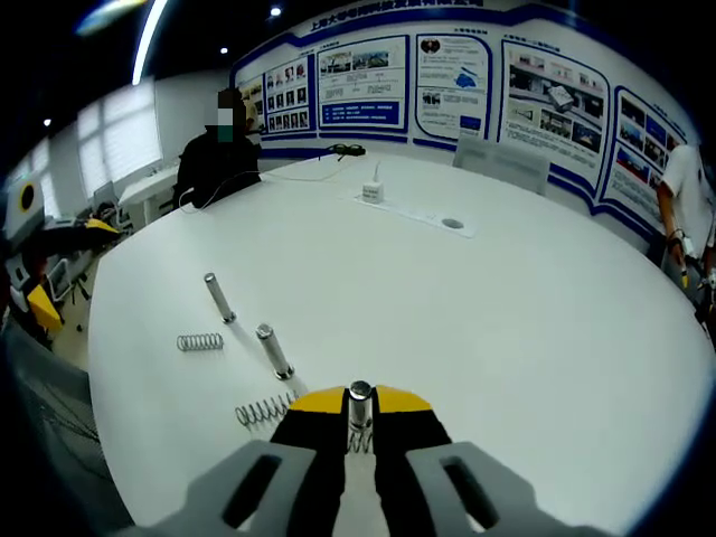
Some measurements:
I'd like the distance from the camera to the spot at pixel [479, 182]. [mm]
683 millimetres

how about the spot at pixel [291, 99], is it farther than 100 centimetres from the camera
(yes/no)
yes

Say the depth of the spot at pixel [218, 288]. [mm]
193 millimetres

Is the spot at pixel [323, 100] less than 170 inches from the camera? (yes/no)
yes

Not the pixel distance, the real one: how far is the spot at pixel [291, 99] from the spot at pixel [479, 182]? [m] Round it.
3.01 metres

